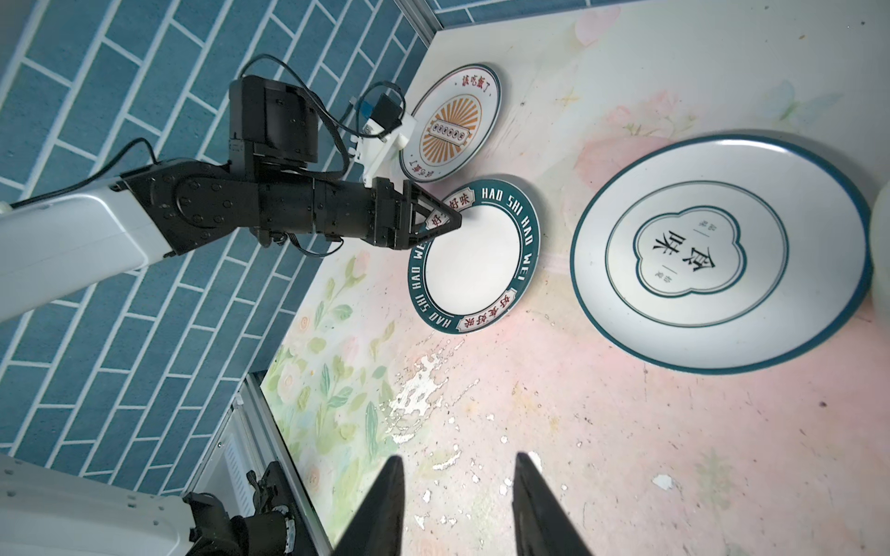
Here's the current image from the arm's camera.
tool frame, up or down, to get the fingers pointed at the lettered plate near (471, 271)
Down.

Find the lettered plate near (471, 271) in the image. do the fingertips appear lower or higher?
Lower.

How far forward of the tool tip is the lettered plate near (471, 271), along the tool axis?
0.28 m.

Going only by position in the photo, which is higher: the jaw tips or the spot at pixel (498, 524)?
The jaw tips.

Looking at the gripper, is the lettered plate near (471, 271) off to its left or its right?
Right.

